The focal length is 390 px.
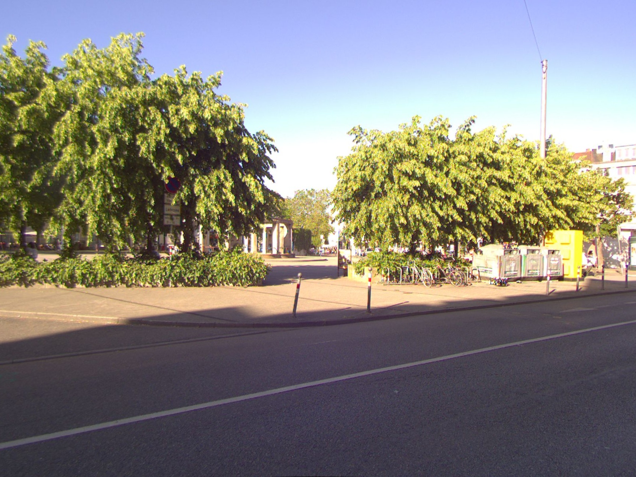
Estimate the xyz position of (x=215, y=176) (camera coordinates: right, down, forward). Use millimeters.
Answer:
(-3511, -2040, 13367)

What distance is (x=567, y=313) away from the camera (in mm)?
9404

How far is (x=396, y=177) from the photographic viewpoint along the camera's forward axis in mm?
15779

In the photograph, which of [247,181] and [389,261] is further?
[389,261]

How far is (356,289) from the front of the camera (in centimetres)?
1317

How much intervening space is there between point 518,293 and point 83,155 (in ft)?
47.0

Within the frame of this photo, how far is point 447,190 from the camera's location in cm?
1587

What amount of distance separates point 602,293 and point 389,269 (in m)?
7.62

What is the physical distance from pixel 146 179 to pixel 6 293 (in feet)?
15.9

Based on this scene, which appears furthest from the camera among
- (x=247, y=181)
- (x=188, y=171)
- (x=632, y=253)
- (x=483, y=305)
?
(x=632, y=253)

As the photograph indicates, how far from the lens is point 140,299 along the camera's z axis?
1022 centimetres

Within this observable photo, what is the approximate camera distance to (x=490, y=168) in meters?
17.8

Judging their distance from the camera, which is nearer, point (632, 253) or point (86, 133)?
point (86, 133)

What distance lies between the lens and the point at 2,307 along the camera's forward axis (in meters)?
8.62

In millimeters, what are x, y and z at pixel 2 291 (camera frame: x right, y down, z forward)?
(-8673, 1419, 10703)

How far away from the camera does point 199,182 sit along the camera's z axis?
41.6ft

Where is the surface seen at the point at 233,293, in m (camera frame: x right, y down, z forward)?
(-2.48, 1.56, 11.54)

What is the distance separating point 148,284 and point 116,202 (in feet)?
9.18

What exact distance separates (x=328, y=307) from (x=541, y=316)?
4901 mm

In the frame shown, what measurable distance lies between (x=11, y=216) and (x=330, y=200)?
38.4ft

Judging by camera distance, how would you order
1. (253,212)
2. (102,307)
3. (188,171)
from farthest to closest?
(253,212) > (188,171) > (102,307)

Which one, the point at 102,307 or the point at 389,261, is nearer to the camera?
the point at 102,307

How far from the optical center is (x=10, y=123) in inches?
451
